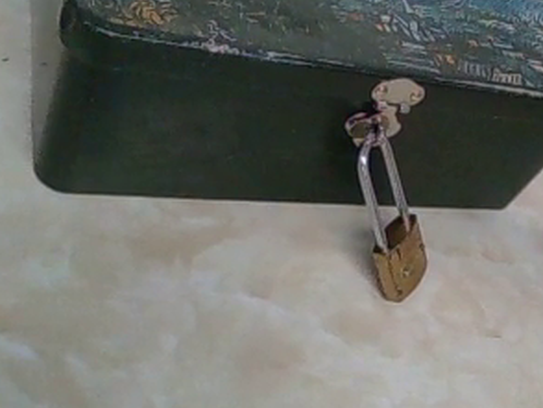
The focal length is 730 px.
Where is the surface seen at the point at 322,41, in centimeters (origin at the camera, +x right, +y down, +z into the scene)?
(1.9, -6.0, 26.4)

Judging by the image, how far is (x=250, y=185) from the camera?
0.31 m

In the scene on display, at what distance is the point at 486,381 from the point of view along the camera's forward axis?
12.07 inches

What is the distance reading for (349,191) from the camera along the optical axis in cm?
33.0

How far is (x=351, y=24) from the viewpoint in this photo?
0.28 m

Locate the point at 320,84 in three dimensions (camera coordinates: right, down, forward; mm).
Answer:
(18, -44, 263)

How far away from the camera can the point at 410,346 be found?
0.30 meters

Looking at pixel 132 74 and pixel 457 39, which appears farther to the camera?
pixel 457 39

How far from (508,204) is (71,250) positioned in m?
0.23

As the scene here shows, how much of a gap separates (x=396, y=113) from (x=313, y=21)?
0.05m

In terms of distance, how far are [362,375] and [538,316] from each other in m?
0.11

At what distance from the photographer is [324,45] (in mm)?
263

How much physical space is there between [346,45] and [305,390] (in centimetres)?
12.9

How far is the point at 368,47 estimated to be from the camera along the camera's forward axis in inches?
10.73

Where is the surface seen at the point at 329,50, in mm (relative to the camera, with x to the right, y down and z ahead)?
(21, -56, 261)

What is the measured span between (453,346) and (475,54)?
0.13 metres

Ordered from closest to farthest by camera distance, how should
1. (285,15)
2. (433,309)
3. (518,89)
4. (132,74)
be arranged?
(132,74)
(285,15)
(518,89)
(433,309)

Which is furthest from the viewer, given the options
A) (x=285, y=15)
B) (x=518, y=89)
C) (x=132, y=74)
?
(x=518, y=89)

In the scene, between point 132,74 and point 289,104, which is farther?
point 289,104

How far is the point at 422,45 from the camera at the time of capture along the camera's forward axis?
287 mm

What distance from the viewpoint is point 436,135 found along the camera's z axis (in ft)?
1.00

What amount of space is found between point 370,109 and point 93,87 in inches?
4.10

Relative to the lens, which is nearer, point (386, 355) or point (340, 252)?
point (386, 355)
